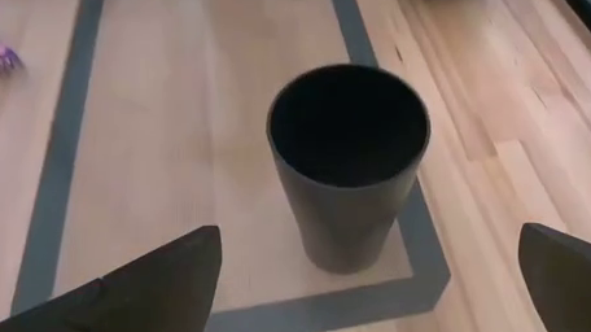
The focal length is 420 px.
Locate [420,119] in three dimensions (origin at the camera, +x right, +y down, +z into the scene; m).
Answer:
(0.061, -0.022, 0.200)

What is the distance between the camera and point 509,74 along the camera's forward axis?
1.243 feet

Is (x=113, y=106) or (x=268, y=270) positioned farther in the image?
(x=113, y=106)

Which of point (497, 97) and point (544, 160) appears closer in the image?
point (544, 160)

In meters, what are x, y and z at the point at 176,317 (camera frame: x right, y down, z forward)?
(-0.023, 0.030, 0.086)

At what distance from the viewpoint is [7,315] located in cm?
29.4

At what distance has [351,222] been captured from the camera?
209 millimetres

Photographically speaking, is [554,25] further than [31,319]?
Yes

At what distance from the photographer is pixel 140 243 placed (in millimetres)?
315

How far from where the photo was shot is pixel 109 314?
66mm

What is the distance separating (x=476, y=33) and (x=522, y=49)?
0.158 feet

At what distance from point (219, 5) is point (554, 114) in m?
0.349

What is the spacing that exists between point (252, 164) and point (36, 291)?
17.1 cm

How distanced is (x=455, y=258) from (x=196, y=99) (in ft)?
0.843

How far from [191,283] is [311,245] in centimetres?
18.3

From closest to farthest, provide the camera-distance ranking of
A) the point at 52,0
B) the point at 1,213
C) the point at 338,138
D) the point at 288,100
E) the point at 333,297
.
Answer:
the point at 288,100
the point at 338,138
the point at 333,297
the point at 1,213
the point at 52,0

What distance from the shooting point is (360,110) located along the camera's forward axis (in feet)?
0.767

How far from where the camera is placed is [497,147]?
1.102ft

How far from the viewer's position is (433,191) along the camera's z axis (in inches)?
12.54

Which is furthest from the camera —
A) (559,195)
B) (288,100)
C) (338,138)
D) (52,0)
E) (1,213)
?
(52,0)

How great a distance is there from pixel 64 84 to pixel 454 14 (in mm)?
389

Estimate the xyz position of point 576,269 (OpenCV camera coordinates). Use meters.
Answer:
(0.057, 0.021, 0.081)

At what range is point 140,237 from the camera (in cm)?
31.7
